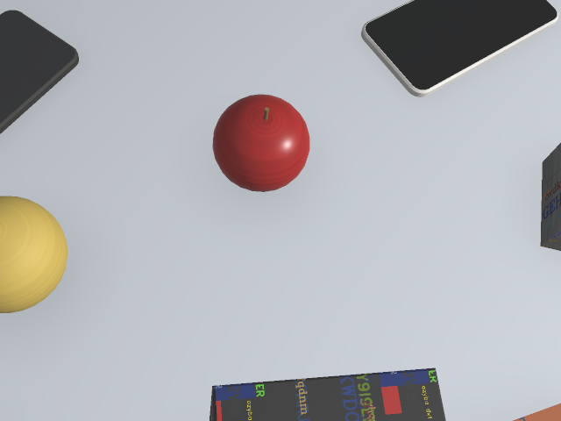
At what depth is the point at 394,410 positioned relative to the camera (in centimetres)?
19.5

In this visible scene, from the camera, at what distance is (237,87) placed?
1.588 ft

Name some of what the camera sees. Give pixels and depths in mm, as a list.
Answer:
- phone (451, 37): 517 mm

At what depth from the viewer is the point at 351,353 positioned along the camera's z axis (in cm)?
40.7

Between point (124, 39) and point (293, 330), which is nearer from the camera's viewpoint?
point (293, 330)

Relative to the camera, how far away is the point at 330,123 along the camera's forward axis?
47.9 centimetres

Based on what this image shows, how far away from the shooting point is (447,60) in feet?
1.662

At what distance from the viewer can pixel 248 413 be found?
0.623ft

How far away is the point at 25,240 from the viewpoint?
0.351 m

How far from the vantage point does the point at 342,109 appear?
0.486 metres

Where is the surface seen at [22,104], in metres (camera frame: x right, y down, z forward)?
(-0.176, -0.072, 0.449)

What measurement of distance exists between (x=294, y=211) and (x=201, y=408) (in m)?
0.141

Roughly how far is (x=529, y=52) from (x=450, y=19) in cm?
6.9

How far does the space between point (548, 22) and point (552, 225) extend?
192mm

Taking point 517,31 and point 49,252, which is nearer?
point 49,252

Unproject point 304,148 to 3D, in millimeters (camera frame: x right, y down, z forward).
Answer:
(15, -39, 417)

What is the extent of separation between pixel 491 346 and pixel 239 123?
0.698ft

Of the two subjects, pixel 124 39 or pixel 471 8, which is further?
pixel 471 8
